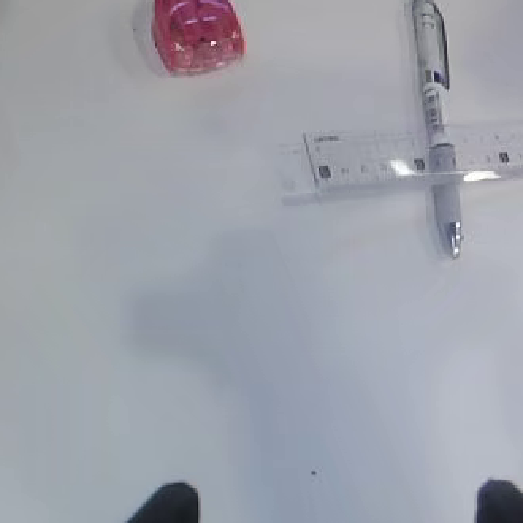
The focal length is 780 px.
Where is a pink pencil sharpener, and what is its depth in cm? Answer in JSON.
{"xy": [194, 26], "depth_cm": 34.6}
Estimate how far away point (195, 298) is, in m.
0.329
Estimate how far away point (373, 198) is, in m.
0.364
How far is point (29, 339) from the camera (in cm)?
30.7
